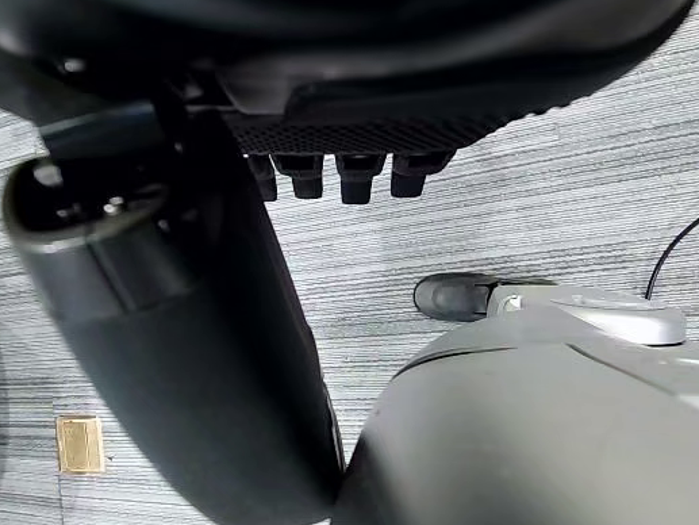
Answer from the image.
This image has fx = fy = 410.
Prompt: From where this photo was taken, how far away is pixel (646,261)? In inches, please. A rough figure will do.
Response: 22 in

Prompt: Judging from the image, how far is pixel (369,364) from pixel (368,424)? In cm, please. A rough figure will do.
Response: 55 cm

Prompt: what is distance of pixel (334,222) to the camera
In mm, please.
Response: 671 mm

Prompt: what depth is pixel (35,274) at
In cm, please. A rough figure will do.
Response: 6 cm

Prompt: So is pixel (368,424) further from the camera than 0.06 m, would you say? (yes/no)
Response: yes

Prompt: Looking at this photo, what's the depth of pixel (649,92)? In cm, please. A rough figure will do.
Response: 57 cm

